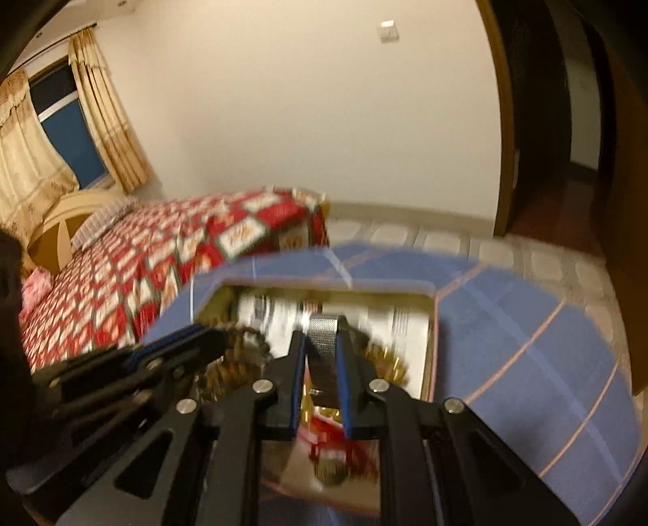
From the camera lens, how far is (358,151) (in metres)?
1.17

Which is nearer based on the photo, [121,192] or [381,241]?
[381,241]

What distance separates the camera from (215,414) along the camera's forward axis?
0.07 meters

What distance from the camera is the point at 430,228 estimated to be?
125.0 centimetres

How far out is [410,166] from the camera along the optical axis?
42.39 inches

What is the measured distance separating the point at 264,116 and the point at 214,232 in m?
1.20

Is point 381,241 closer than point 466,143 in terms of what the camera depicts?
No

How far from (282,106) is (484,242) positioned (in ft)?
4.30

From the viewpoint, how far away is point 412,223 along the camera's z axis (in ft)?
4.27

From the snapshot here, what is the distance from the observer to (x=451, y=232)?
1175 mm

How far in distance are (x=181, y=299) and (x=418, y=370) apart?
28.9cm

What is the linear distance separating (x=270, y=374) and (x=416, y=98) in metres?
1.18

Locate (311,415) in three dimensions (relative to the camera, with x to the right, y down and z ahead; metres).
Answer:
(-0.003, 0.090, 0.142)

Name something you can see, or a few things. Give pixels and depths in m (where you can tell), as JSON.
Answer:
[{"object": "tin", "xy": [324, 285], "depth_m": 0.193}, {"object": "window", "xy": [61, 121]}]

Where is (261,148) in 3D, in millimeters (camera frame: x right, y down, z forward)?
(-363, -837, 1441)

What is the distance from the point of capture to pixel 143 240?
0.64 metres

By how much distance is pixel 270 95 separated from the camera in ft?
3.69

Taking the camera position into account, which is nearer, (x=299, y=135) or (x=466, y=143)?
(x=466, y=143)
